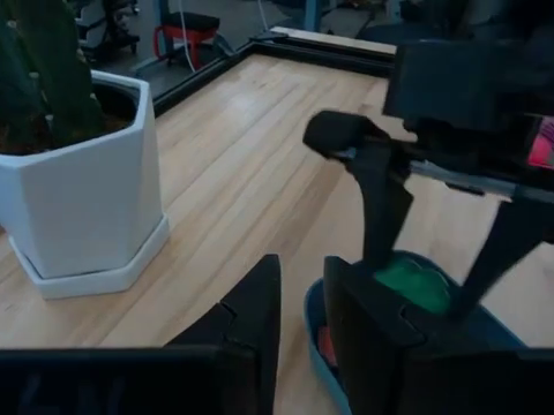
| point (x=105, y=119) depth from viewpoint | 10.5 inches. |
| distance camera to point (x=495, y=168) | 7.6 inches. |
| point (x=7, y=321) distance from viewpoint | 10.9 inches. |
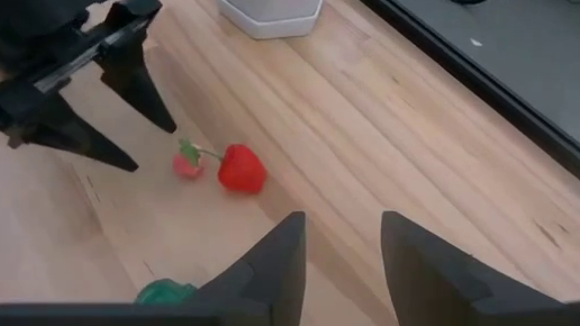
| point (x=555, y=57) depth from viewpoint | 66.6 inches. |
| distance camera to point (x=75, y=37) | 10.4 inches. |
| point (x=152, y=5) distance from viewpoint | 11.6 inches. |
